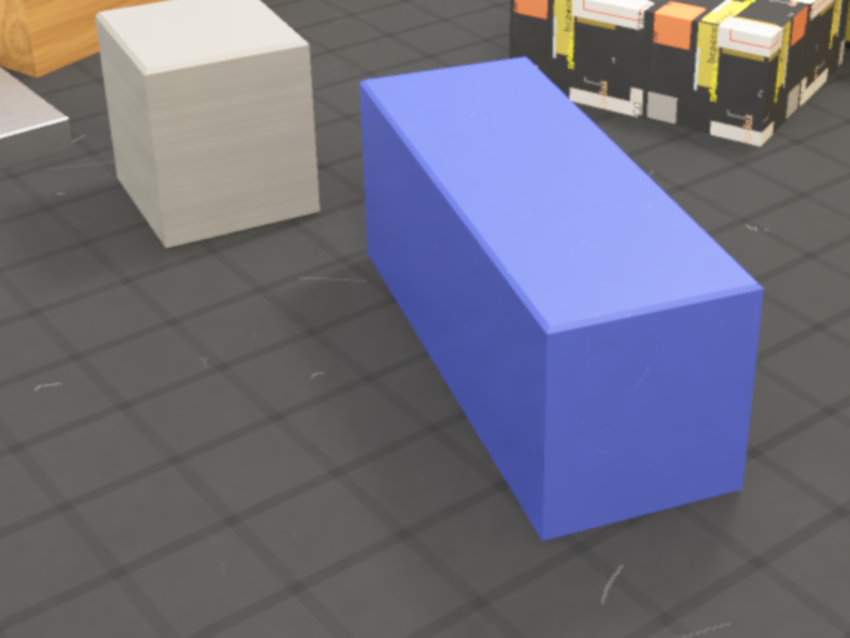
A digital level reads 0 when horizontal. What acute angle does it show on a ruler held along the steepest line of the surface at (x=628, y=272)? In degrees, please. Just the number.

0

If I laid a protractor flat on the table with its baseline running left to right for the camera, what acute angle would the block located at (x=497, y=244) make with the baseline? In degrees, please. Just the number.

72

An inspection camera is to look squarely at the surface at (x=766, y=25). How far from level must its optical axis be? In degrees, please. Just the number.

90

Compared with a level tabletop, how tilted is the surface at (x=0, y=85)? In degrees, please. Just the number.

0

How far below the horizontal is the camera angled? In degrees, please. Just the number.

33

